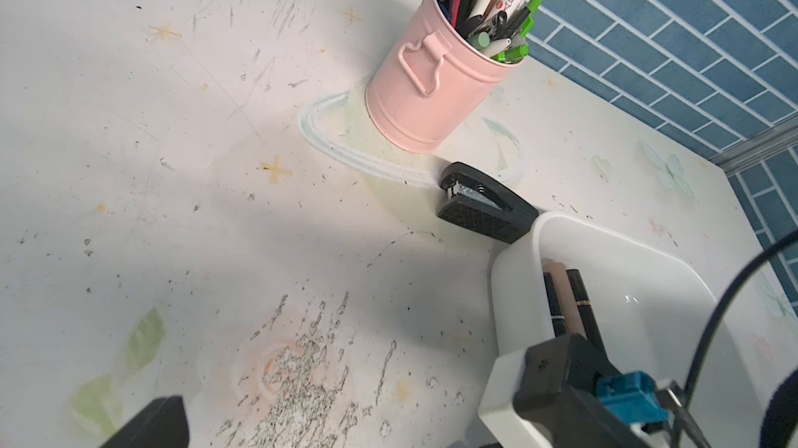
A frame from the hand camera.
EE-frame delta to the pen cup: Right by 0.05m, up by 0.01m, forward by 0.25m.
